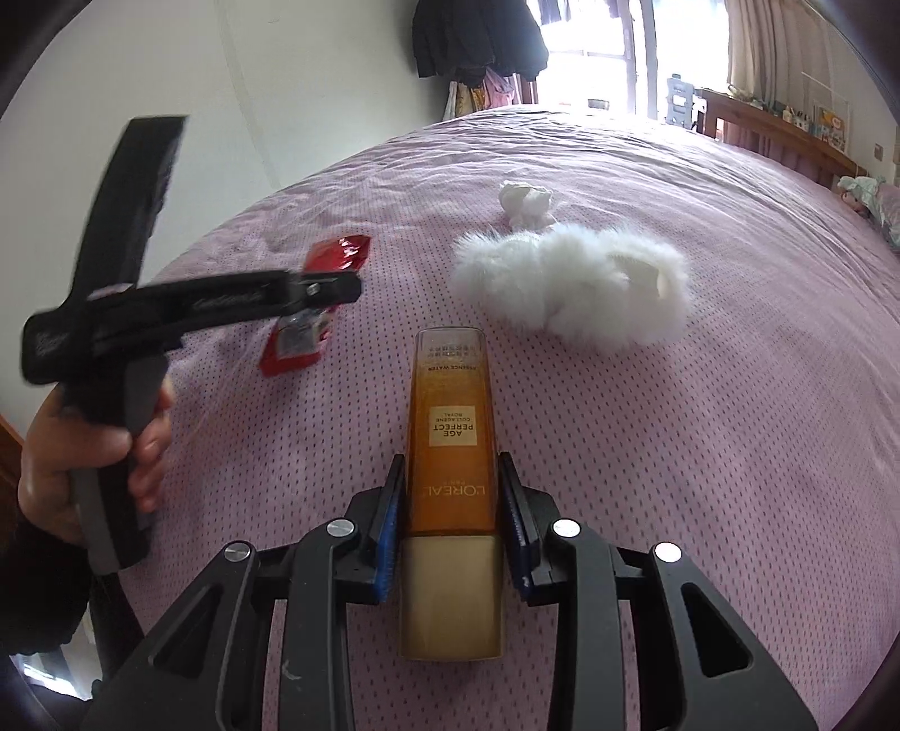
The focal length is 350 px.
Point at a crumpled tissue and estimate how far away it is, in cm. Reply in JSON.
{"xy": [526, 206], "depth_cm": 21.6}
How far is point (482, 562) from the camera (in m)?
0.082
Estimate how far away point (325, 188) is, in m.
0.412
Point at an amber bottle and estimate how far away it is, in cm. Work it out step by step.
Position in the image: (453, 428)
Edges: (407, 494), (496, 494)
Size in the image = 496 - 407 = 89 px
Physical size ≈ 2.6 cm
Distance = focal length * physical size / size in the image = 350 * 2.6 / 89 = 10.2 cm
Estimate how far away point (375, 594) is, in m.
0.064
